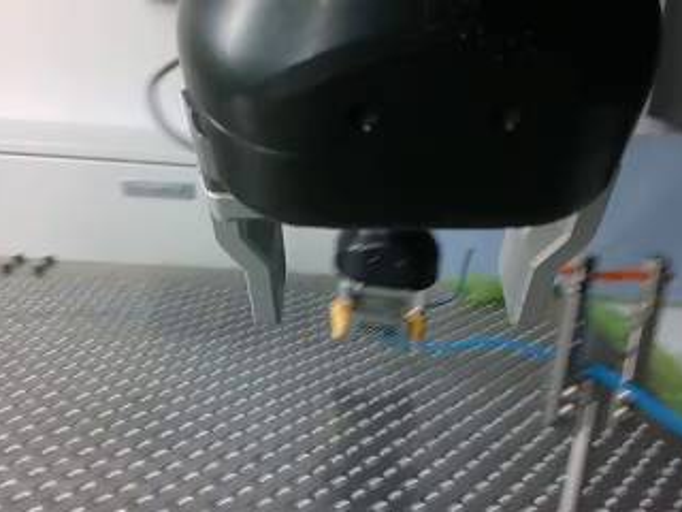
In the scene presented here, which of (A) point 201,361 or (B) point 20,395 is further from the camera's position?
(A) point 201,361

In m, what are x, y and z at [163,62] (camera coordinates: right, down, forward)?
(-0.347, -0.376, 1.286)

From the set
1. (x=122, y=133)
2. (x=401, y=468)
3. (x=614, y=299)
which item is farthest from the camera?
(x=122, y=133)

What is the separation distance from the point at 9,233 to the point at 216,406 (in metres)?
0.85

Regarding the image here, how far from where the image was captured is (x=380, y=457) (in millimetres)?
376

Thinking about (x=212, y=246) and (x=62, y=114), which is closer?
(x=212, y=246)

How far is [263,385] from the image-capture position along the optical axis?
0.45 meters

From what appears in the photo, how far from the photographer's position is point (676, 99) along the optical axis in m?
1.24

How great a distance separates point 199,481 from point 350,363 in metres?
0.17

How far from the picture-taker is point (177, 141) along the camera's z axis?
1.21 metres

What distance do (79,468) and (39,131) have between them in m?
1.00

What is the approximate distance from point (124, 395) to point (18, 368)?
0.09 metres

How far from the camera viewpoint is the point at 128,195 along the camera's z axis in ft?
3.62

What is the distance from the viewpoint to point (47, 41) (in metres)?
1.26

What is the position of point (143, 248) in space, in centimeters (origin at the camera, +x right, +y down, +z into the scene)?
(-34.2, -1.3, 113.0)

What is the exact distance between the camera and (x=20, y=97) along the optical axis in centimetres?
128.7

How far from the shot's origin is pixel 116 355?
1.559 feet

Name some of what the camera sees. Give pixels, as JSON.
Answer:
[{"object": "orange-marked clip", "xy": [612, 276]}]
